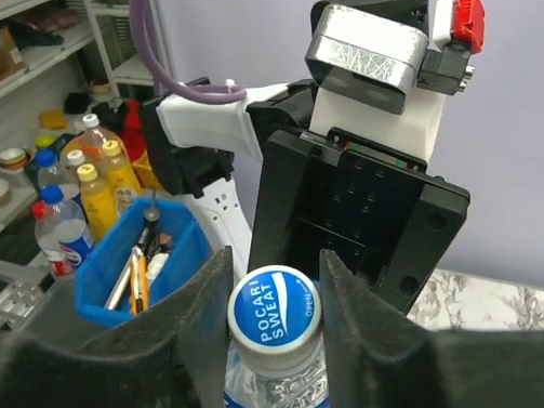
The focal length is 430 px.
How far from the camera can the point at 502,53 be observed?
562 mm

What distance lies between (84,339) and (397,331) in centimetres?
82.1

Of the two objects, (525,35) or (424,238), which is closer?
(424,238)

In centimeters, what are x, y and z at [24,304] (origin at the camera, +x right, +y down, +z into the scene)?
(-47.0, 19.1, 82.7)

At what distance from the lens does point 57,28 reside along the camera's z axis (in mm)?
2347

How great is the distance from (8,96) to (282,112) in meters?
2.405

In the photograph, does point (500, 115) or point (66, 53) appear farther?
point (66, 53)

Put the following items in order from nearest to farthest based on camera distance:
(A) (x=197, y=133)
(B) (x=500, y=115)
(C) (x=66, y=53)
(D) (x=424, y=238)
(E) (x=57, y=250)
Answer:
(D) (x=424, y=238)
(A) (x=197, y=133)
(B) (x=500, y=115)
(E) (x=57, y=250)
(C) (x=66, y=53)

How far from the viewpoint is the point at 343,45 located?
156 mm

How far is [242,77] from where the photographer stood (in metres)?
0.718

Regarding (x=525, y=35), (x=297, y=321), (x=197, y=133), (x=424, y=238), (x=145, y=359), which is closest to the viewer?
(x=145, y=359)

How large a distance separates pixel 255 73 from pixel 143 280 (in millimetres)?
422

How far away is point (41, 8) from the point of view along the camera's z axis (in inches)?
89.47

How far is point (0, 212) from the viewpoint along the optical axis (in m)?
2.090

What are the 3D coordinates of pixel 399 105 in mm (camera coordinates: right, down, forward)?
(52, -40, 170)

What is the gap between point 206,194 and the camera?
54.0cm

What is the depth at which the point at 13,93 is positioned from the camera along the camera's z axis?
7.411 ft

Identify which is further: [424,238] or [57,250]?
[57,250]

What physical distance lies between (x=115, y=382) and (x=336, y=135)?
16.7 cm

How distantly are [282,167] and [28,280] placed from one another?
2.710ft

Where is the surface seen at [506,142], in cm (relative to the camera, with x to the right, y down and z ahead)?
(36.8, -9.7, 63.9)

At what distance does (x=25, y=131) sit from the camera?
7.808ft

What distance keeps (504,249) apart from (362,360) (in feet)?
2.728
